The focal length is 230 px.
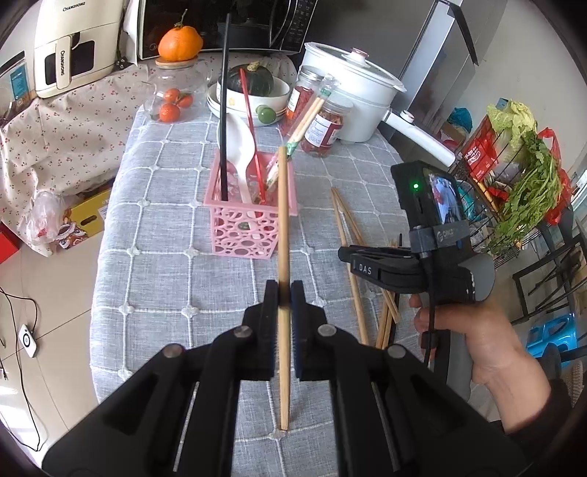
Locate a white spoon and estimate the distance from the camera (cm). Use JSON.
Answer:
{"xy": [240, 147], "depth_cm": 20.3}

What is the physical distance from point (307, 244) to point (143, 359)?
9.34 inches

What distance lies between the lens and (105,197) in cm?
45.3

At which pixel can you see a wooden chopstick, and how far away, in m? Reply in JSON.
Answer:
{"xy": [283, 220], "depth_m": 0.145}

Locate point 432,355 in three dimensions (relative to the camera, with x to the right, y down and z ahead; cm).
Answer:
(13.0, 10.9, 14.2)

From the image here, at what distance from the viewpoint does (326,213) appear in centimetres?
32.9

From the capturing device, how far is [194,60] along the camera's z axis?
0.297 meters

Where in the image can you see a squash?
(253, 92)

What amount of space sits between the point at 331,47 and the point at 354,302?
21.79 inches

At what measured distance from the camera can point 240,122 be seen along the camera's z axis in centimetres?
18.8

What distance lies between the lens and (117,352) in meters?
0.154

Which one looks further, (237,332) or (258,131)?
(258,131)

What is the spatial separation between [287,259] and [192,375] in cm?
8.7

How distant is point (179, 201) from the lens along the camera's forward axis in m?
0.274

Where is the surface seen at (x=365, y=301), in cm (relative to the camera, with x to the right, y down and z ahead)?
(10.2, 8.8, 26.1)

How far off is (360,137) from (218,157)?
1.218 ft

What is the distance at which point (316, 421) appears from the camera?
0.540 ft

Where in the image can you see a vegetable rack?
(491,197)

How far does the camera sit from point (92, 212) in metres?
0.446

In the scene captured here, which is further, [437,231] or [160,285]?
[160,285]

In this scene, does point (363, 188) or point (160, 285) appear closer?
point (160, 285)

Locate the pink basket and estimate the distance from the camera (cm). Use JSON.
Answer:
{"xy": [250, 235], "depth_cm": 21.8}
